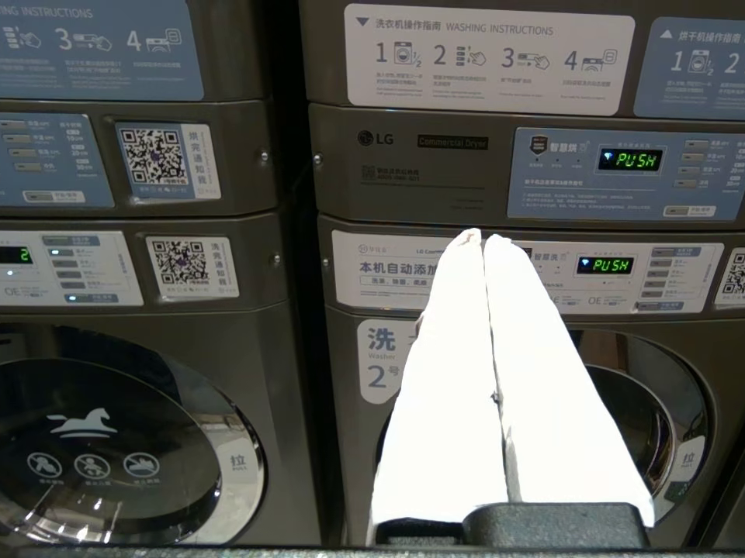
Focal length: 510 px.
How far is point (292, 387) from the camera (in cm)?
77.1
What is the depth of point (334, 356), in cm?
72.8
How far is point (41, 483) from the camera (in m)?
0.821
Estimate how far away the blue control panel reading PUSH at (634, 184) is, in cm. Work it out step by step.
Actual span: about 10.2 cm
Edges: (633, 220), (636, 132)
Apparent span = sqrt((636 - 633)^2 + (220 - 132)^2) = 88 px
Depth = focal length * actual span / apparent span = 510 * 10.2 / 88 = 59.1 cm
